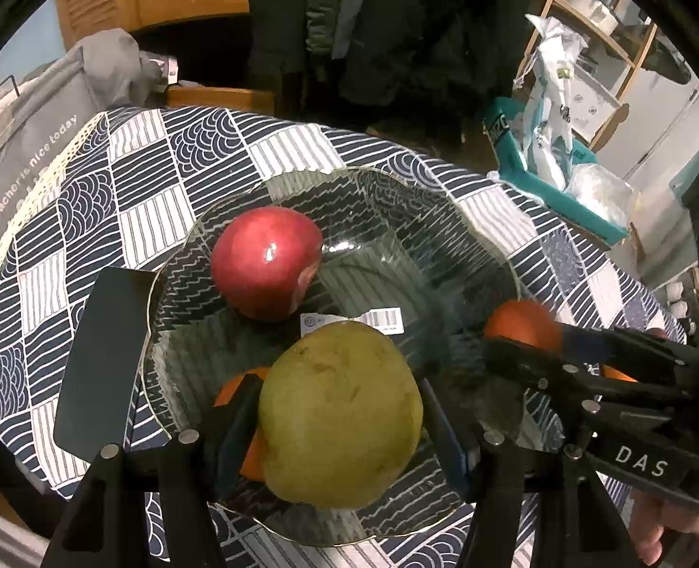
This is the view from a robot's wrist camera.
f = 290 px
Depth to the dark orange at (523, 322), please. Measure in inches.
4.9in
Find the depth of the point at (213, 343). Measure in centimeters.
18.8cm
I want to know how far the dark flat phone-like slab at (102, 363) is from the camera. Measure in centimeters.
15.2cm
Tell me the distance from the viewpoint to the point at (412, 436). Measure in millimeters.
84mm
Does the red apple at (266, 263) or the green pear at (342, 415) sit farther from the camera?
the red apple
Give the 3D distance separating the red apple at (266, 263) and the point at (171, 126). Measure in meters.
0.243m
